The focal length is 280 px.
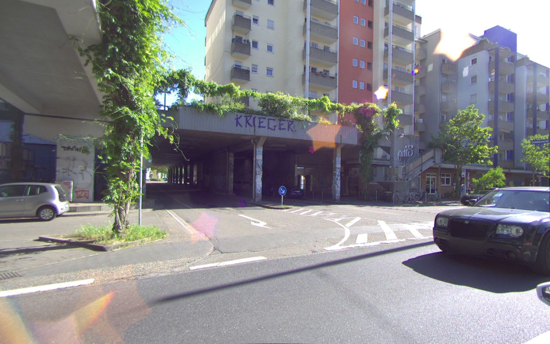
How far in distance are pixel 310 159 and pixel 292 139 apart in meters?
9.41

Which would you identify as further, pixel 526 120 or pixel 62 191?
pixel 526 120

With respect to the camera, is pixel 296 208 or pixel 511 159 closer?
pixel 296 208

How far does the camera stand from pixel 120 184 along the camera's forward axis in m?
7.08

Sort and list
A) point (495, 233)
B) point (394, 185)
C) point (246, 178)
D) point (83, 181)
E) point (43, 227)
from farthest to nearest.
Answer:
point (246, 178) > point (394, 185) > point (83, 181) > point (43, 227) > point (495, 233)

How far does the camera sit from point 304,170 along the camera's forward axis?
39940 mm

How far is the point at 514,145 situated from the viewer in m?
46.8

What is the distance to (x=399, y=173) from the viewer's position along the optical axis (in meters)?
24.5

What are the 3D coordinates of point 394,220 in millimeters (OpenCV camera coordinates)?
(4687, 1801, 11300)

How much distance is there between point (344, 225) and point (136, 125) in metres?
7.04

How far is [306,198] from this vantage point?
25.9 metres

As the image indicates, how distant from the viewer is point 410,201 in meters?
25.0

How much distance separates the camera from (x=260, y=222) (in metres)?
10.5

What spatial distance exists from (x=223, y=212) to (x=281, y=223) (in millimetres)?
4920

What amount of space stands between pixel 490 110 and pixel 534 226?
4728cm

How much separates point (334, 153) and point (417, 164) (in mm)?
7833

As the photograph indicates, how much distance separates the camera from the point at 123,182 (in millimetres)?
7210

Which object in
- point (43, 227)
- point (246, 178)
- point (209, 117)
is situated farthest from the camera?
point (246, 178)

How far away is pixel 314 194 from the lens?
31080mm

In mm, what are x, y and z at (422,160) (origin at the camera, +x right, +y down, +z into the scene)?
(14125, -1315, 27369)

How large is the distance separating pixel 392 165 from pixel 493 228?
22.3 meters

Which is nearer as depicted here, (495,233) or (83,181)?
(495,233)

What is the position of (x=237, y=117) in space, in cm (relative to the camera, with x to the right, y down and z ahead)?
(-285, -388, 2015)
